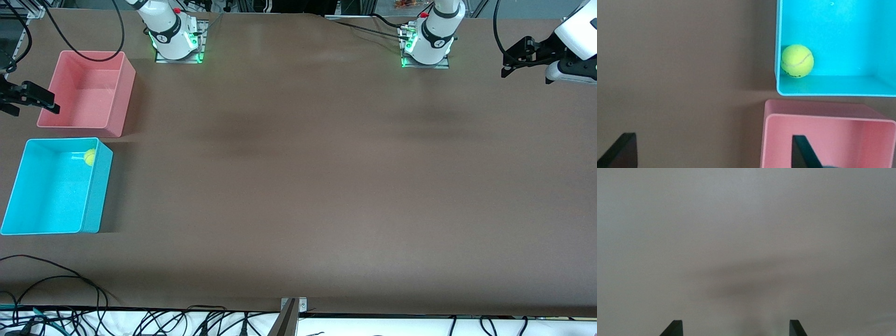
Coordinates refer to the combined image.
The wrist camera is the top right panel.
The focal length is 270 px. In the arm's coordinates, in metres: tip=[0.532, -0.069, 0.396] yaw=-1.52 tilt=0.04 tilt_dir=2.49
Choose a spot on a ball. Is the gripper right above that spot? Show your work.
Ball: at (797, 61)
Going straight down, the gripper lands at: (731, 45)
Gap right in the image: about 0.128 m
Gap up in the image: about -0.024 m
Image right, in the arm's axes = (cos(yaw), sin(yaw)) = (cos(-1.52), sin(-1.52)) = (0.051, -0.999)
Image up, in the arm's axes = (-sin(yaw), cos(yaw)) = (0.999, 0.051)
Move = gap right * image right + gap up * image up = 0.128 * (0.051, -0.999) + (-0.024) * (0.999, 0.051) = (-0.017, -0.129) m
New position = tip + move = (0.532, -0.069) + (-0.017, -0.129) = (0.515, -0.198) m
Length of the move = sqrt((-0.017)^2 + (-0.129)^2) = 0.130 m
Lined up (within 0.02 m)? 0.130 >= 0.02, so no
